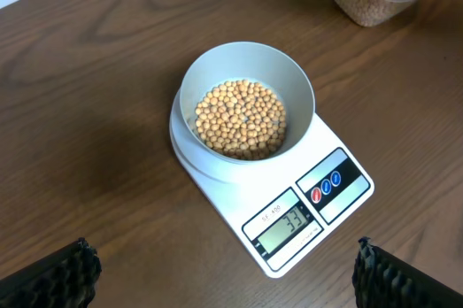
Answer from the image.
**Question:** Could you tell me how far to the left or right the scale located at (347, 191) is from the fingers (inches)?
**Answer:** Around 4.9 in right.

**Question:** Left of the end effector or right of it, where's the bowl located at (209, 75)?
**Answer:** That's left.

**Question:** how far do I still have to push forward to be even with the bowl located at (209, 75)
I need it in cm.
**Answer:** 22.1 cm from the fingertips.

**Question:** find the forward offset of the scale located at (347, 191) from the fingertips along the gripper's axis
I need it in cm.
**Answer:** 18.7 cm in the pointing direction.

